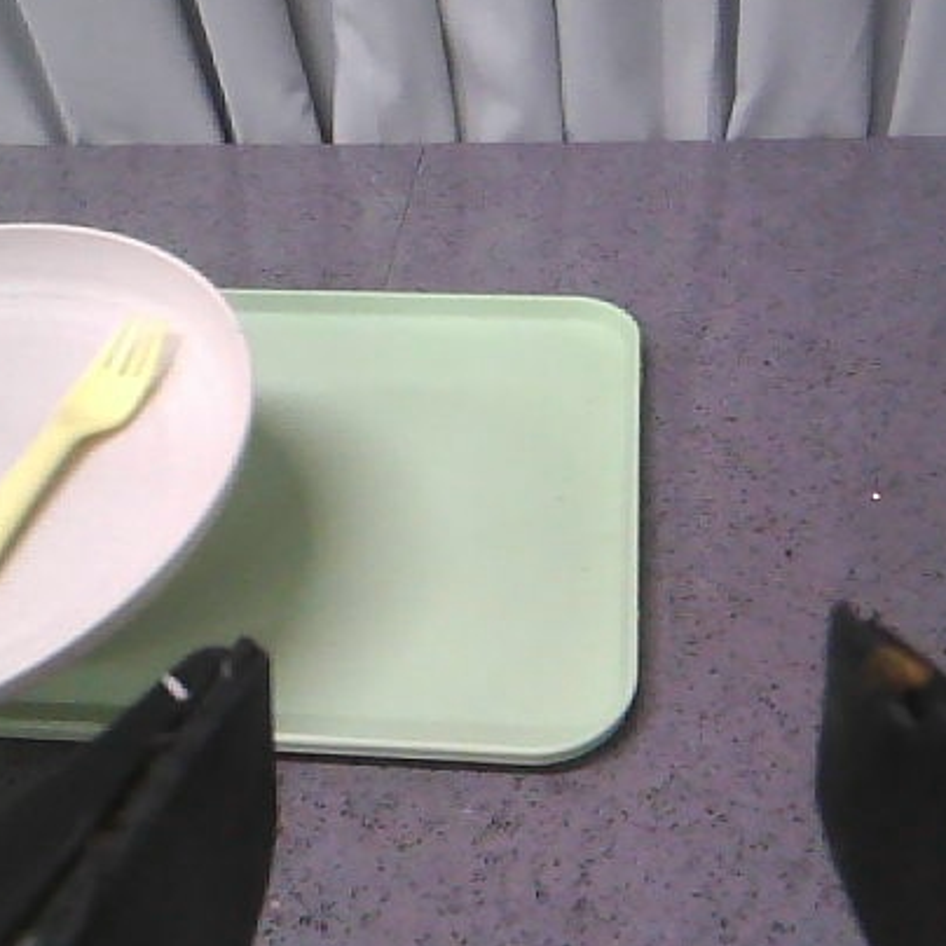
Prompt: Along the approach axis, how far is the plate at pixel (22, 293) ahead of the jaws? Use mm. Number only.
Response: 358

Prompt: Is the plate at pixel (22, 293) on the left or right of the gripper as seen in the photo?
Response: left

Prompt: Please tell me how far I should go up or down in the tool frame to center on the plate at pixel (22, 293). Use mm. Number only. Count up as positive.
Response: -52

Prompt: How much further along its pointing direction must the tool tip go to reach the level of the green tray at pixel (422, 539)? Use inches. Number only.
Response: 12.1

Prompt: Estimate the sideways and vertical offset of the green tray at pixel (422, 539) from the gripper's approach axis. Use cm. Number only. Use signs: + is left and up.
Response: [4.2, -13.7]

